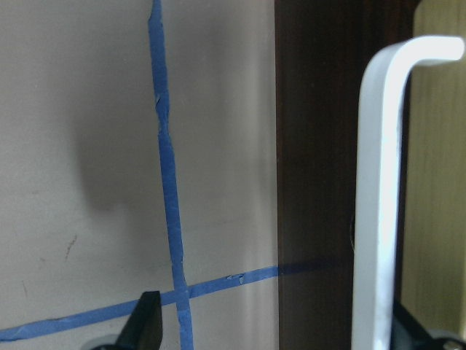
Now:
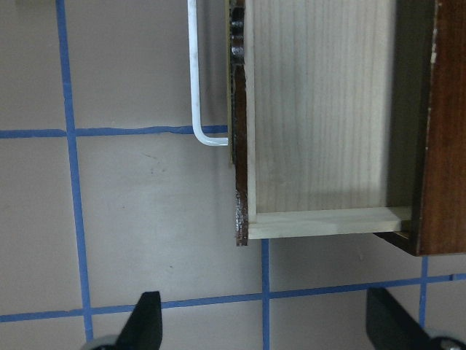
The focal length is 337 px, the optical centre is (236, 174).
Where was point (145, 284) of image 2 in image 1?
out of view
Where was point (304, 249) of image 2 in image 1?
out of view
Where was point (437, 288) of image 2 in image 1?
out of view
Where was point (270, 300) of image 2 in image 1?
out of view
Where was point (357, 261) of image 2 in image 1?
out of view
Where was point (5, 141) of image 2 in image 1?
out of view
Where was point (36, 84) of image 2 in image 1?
out of view
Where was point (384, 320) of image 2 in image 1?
on the gripper
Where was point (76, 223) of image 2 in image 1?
out of view
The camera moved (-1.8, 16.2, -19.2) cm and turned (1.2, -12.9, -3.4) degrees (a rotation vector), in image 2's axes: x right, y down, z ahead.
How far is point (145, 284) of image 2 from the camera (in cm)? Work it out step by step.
Same point in image 1: out of view, so can't triangulate
Depth by eye ≈ 45.9 cm
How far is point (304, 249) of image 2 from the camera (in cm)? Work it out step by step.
Same point in image 1: out of view, so can't triangulate
Depth by eye ≈ 48.1 cm
